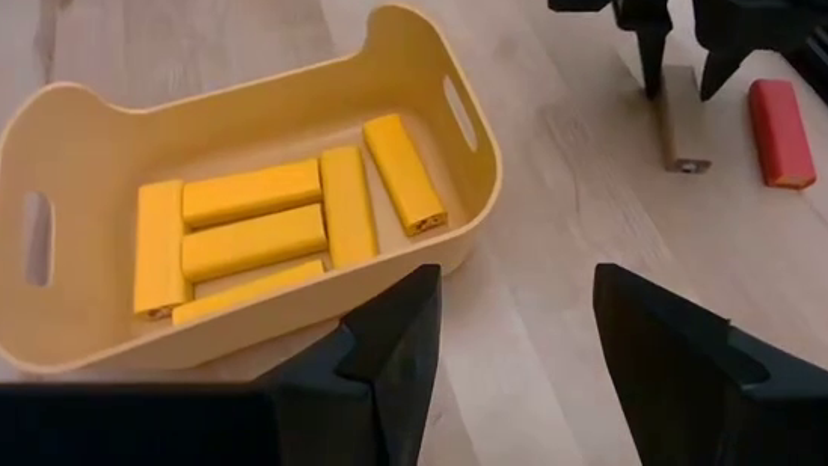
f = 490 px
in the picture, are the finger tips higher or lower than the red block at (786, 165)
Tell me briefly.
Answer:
The finger tips are lower in the picture.
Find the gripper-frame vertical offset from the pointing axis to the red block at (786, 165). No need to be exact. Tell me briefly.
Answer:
Move the gripper 3 centimetres down.
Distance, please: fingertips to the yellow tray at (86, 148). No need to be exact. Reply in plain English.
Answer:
Straight-line range from the fingertips to the yellow tray at (86, 148): 25 centimetres.
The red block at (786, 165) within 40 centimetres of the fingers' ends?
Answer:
yes
